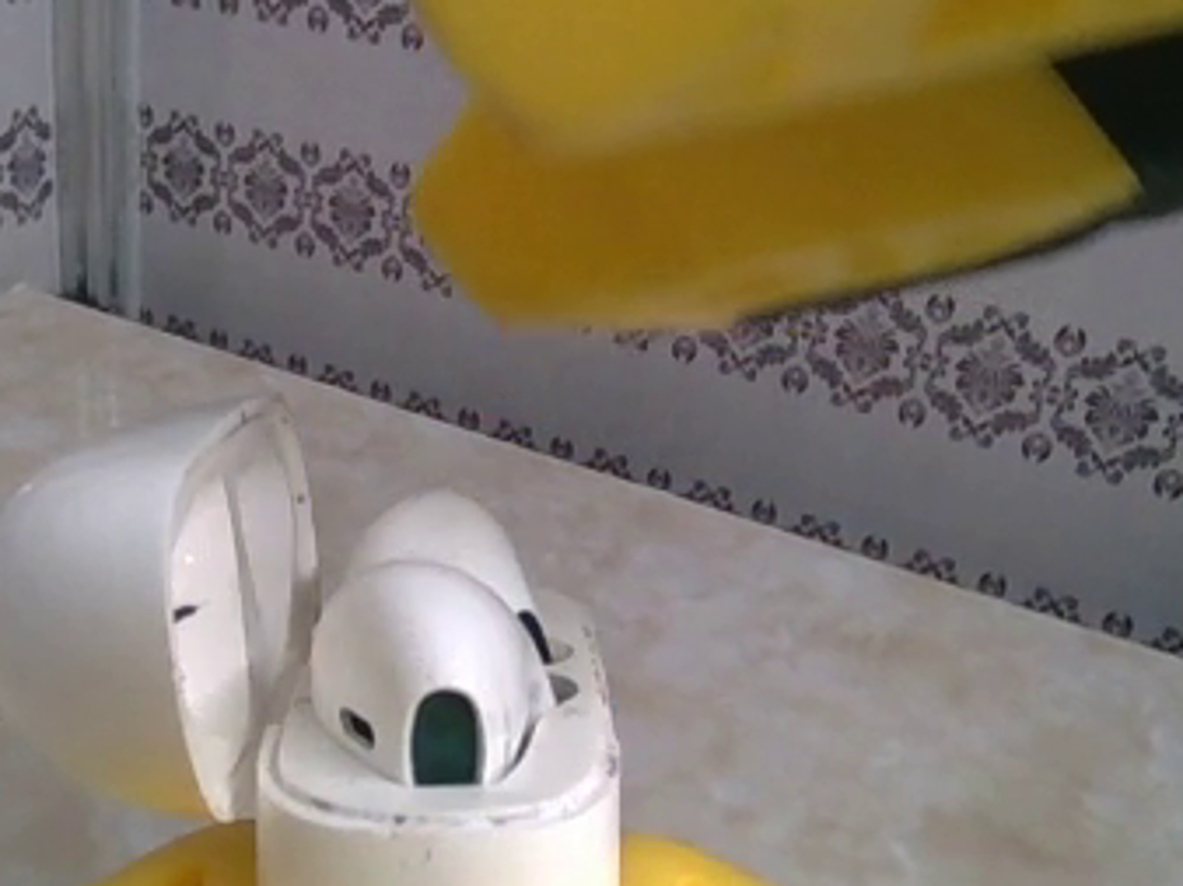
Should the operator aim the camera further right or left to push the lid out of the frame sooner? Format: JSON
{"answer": "right"}
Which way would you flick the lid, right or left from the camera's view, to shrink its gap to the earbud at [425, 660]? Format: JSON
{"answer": "right"}
